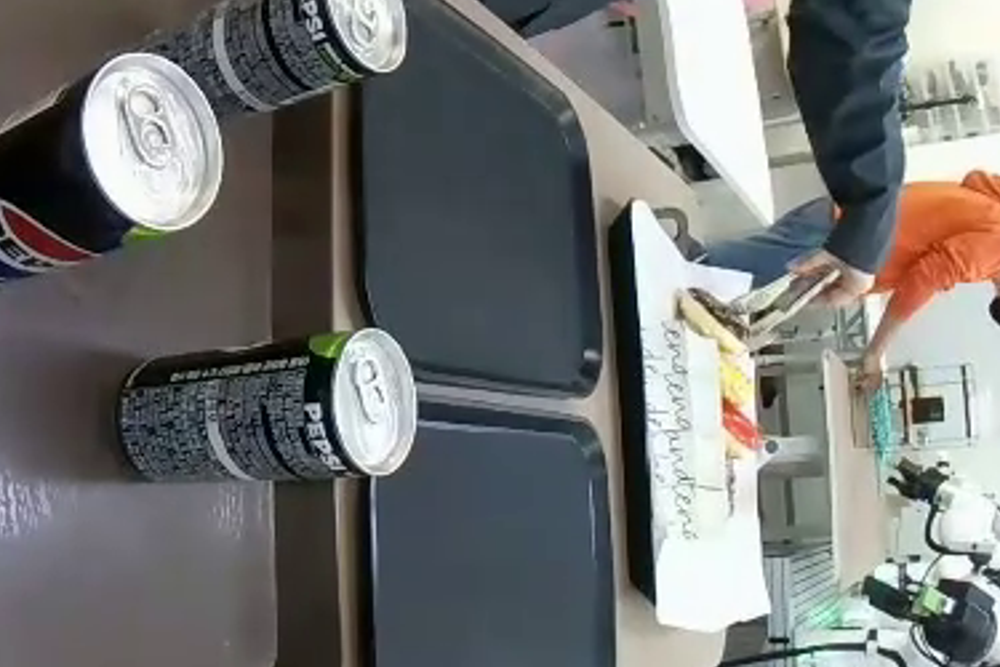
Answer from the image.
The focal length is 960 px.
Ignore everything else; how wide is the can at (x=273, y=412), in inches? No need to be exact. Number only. 2
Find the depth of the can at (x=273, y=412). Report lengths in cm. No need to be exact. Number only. 32
